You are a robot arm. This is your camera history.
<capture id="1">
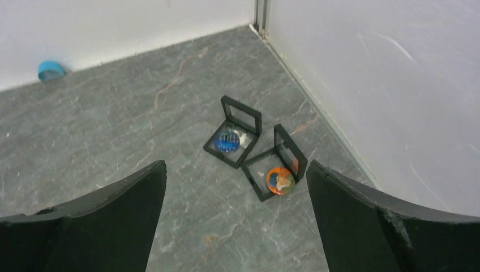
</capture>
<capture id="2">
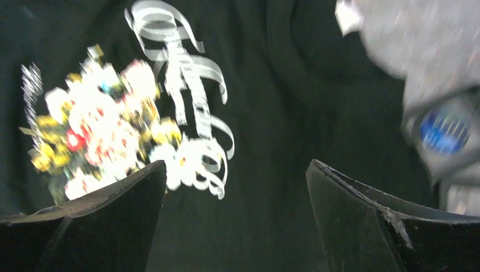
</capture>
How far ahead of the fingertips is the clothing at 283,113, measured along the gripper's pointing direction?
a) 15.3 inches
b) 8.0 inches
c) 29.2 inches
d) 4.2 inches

d

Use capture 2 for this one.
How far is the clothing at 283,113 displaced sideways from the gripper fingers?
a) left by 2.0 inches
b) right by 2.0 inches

b

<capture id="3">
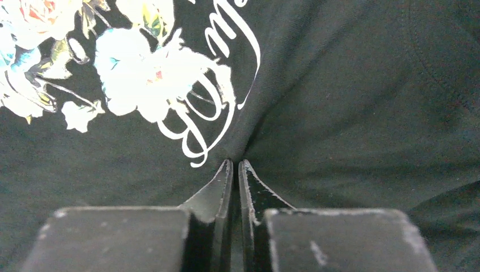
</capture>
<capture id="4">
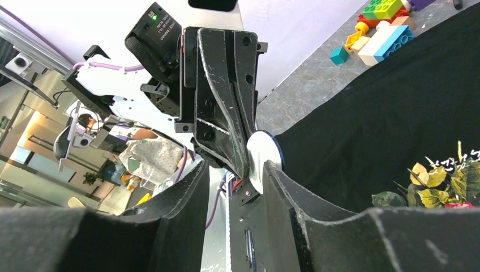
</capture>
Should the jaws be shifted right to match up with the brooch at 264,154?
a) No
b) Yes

b

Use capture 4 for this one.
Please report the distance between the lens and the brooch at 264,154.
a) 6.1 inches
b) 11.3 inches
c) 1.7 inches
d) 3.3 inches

a

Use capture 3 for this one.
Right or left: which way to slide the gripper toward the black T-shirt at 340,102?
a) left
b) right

b

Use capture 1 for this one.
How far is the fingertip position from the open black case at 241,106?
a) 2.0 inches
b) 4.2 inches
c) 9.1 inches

c

